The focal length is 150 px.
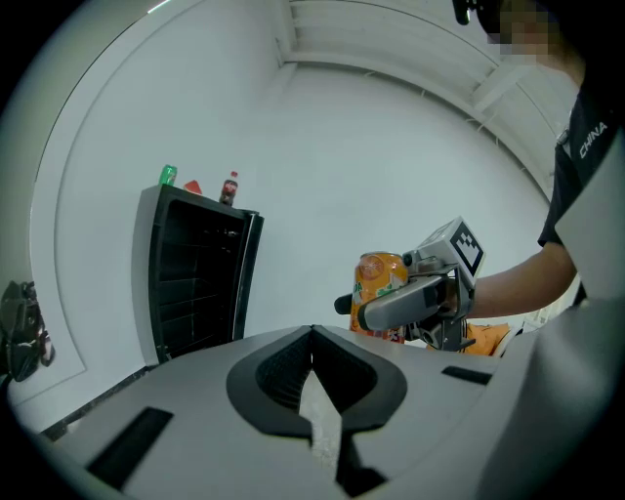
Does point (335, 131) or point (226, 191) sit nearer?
point (226, 191)

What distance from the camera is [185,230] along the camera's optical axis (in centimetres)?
58.8

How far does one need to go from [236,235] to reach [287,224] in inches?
13.99

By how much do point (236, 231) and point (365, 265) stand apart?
23.83 inches

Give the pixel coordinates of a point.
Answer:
(313, 332)

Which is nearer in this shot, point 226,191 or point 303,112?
point 226,191

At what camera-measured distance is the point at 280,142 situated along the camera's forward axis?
915 mm

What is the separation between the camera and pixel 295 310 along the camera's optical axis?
89.0cm

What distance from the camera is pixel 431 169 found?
2.379 ft

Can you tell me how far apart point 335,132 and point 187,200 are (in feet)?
3.19

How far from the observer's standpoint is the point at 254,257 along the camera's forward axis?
636 mm

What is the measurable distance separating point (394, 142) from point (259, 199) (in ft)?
3.23

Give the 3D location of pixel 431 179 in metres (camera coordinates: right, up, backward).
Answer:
(0.740, 0.445, -0.728)

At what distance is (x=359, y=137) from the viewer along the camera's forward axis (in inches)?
31.97

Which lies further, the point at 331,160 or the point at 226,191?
the point at 331,160

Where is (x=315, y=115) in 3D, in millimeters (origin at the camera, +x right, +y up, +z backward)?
(20, 992, -865)

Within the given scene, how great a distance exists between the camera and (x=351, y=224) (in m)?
0.83

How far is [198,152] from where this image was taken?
56.9 centimetres
